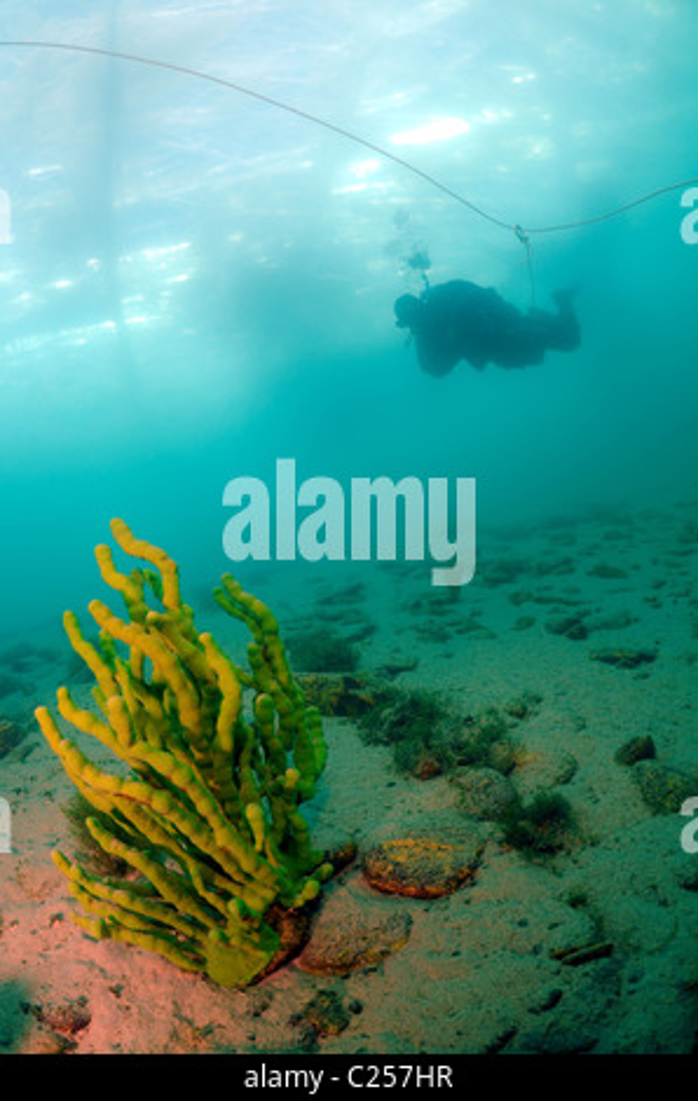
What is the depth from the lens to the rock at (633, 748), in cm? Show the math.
Edge pixels: (614, 758), (655, 744)
True size across the line of sight ≈ 34.6 cm
Size in the image = √((655 − 614)² + (758 − 744)²) = 43 px
Focal length ≈ 530 px
Depth = focal length × true size ÷ size in the image = 530 × 34.6 ÷ 43 = 426.5 cm
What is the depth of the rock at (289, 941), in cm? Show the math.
Edge pixels: (278, 909), (262, 980)
True size across the line of sight ≈ 38.5 cm
Size in the image = √((278 − 262)² + (980 − 909)²) = 73 px
Depth = focal length × true size ÷ size in the image = 530 × 38.5 ÷ 73 = 279.5 cm
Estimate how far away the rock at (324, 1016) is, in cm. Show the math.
Edge pixels: (313, 996), (342, 1032)
True size across the line of sight ≈ 21.3 cm
Size in the image = √((342 − 313)² + (1032 − 996)²) = 46 px
Depth = focal length × true size ÷ size in the image = 530 × 21.3 ÷ 46 = 245.4 cm
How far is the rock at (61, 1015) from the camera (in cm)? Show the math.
Edge pixels: (37, 1020), (90, 1013)
True size across the line of sight ≈ 26.5 cm
Size in the image = √((90 − 37)² + (1020 − 1013)²) = 53 px
Depth = focal length × true size ÷ size in the image = 530 × 26.5 ÷ 53 = 265.0 cm
